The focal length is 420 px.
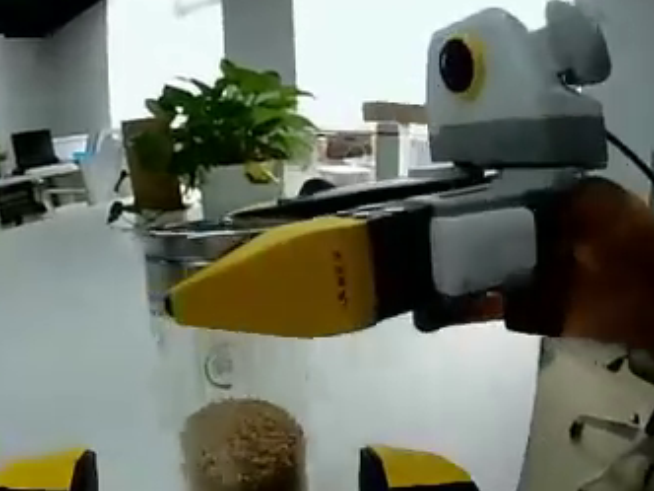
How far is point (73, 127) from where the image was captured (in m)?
4.132

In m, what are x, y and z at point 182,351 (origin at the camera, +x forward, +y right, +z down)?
(0.106, -0.039, 0.029)

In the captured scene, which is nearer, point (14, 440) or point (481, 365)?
point (14, 440)

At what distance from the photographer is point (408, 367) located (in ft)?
1.265

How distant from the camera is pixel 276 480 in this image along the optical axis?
12.1 cm

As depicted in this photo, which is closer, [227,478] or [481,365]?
[227,478]

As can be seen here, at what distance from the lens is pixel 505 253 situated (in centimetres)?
10.3

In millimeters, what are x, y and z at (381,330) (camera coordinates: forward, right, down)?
(460, 63, 94)

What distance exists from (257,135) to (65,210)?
190.1 cm

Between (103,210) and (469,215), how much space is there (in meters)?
1.217

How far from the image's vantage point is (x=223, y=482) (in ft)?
0.381

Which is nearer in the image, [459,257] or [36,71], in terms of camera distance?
[459,257]

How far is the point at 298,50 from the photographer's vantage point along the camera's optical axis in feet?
8.392

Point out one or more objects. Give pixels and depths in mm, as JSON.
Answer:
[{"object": "bottle", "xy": [241, 452], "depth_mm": 115}, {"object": "table", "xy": [42, 373], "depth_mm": 323}]

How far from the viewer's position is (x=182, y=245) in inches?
4.14

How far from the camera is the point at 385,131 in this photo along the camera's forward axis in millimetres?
1042

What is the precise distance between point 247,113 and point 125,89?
3523 millimetres

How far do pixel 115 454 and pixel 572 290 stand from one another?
1.000ft
